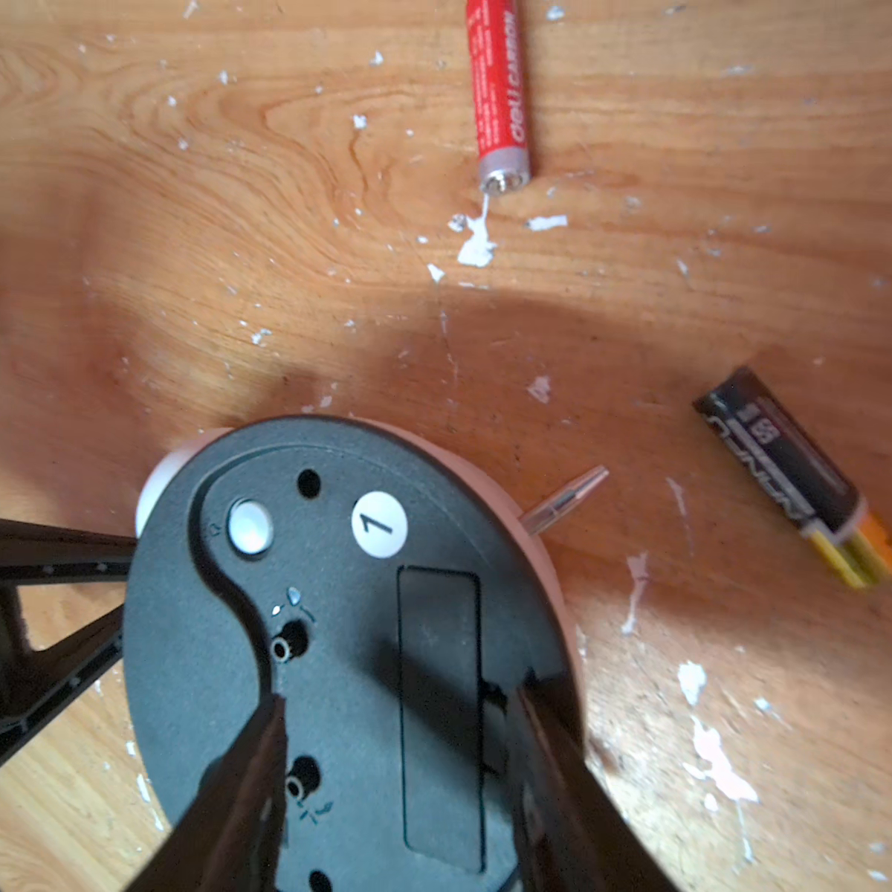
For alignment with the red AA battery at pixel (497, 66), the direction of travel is right.
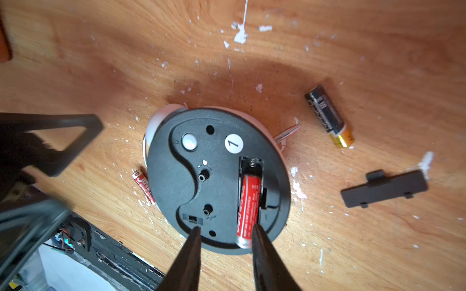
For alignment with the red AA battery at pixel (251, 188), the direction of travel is right.
